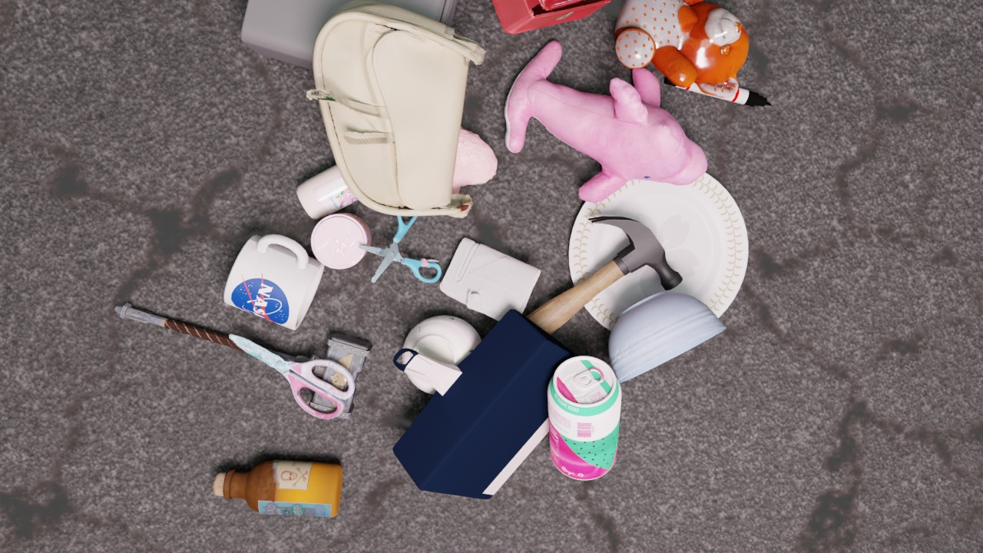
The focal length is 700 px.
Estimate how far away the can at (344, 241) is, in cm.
87.7
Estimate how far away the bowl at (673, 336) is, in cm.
87.8
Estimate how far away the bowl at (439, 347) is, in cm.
90.0
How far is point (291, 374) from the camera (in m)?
0.874
